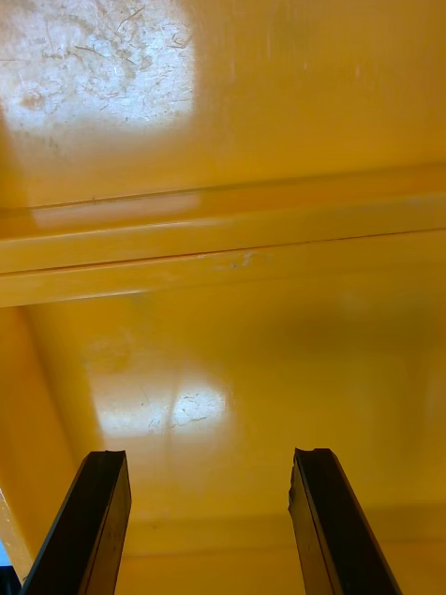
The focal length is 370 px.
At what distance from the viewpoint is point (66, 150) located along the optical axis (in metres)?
0.201

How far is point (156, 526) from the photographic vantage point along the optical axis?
12.51 inches

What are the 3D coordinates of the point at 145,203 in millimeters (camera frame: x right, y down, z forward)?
(-42, -51, 196)

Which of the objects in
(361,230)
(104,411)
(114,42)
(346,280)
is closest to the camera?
(361,230)

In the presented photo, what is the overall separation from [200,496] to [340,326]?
0.183 m

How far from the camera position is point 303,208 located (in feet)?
0.494

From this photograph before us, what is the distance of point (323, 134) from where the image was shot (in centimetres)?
19.8

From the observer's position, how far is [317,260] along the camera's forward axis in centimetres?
15.9

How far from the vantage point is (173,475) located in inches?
11.60

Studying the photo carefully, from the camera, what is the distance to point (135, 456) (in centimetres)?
28.8

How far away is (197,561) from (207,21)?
0.396 meters

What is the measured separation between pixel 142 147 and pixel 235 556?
1.105 ft

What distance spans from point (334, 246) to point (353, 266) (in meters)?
0.013

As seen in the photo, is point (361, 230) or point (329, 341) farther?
point (329, 341)

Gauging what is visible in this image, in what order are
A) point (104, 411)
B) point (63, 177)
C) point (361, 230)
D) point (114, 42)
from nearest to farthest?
point (361, 230)
point (114, 42)
point (63, 177)
point (104, 411)

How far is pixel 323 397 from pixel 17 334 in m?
0.212

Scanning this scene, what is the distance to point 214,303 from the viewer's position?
9.31 inches

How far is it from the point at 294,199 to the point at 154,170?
3.35 inches

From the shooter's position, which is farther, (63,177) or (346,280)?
(346,280)

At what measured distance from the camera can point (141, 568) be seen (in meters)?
0.326

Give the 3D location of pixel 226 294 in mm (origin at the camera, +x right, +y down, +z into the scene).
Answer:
(2, -2, 234)

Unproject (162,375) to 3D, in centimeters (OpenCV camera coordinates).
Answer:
(-4.2, 5.4, 25.8)

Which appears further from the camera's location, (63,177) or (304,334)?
(304,334)
